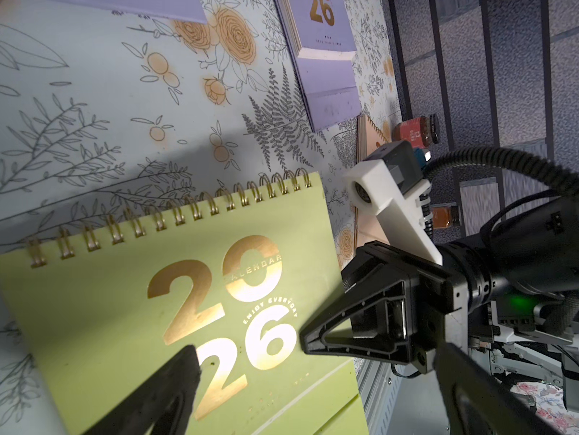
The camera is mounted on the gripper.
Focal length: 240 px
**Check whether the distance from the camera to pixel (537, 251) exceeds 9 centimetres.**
Yes.

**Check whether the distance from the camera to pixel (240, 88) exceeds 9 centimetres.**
Yes.

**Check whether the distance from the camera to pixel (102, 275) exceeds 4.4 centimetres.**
Yes.

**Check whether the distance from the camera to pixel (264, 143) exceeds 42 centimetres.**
No.

